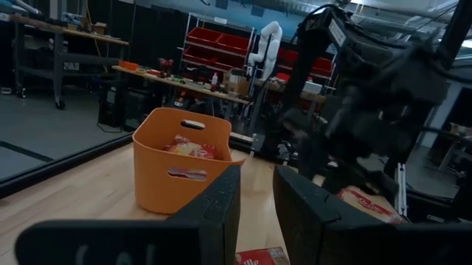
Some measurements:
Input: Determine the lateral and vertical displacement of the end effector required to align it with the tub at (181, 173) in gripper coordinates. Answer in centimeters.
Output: 9.8 cm to the left, then 12.7 cm down.
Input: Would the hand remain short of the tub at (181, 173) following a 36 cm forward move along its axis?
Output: No.
